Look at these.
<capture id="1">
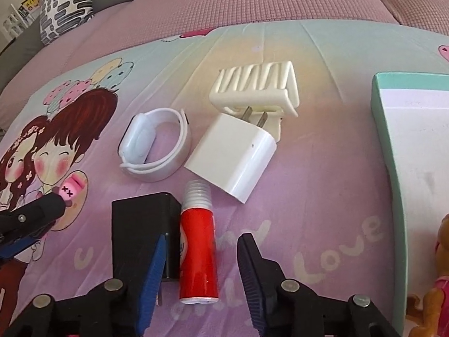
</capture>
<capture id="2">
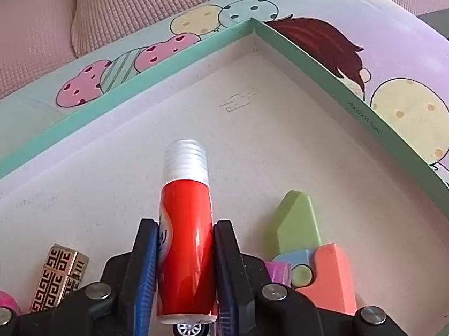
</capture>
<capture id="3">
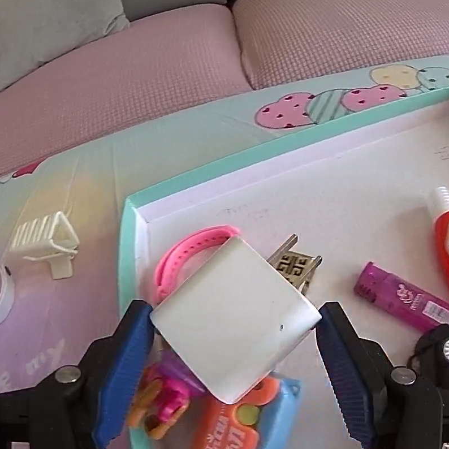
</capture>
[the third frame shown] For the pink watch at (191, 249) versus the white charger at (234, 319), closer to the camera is the white charger.
